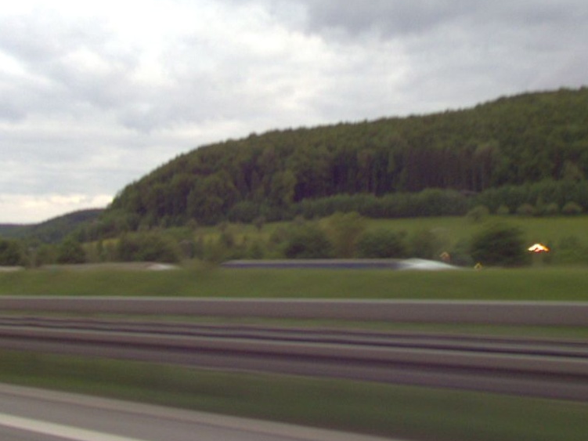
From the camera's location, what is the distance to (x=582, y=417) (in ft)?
21.7

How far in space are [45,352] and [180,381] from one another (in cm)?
197

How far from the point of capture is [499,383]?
639cm

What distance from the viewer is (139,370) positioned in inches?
405

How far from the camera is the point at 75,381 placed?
1041 centimetres

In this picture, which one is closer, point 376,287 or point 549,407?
point 549,407

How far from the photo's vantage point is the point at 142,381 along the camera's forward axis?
9.90 metres

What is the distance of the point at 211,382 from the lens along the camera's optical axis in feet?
32.2

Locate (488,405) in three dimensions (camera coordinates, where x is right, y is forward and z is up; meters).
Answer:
(1.76, 7.16, -1.64)

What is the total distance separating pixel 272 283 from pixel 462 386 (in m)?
30.1

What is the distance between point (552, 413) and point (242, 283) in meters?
31.2

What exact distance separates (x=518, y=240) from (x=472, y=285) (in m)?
49.4

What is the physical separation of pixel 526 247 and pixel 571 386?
75.9 metres

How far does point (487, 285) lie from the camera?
98.1ft

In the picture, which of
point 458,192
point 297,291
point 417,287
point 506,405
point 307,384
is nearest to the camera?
point 506,405

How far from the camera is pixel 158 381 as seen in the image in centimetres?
957

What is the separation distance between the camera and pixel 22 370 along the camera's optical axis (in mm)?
11150

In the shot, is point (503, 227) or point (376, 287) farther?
point (503, 227)

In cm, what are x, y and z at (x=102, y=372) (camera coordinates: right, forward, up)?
(-266, 1055, -204)

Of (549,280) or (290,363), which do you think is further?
(549,280)

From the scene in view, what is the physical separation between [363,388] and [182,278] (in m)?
32.4

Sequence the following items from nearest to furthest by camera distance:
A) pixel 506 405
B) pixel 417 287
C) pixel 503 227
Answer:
pixel 506 405, pixel 417 287, pixel 503 227

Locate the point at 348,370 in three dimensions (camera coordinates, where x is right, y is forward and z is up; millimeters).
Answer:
(496, 7255, -1362)
